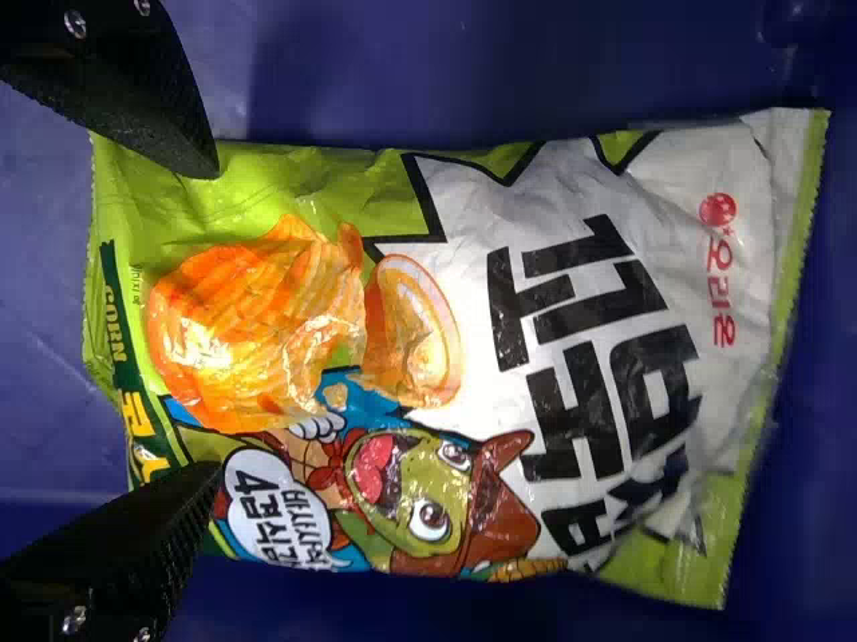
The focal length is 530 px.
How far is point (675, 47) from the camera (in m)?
0.169
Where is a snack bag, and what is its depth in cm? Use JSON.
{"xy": [480, 364], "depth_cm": 15.2}
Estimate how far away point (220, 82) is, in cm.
18.4
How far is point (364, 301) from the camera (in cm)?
15.5
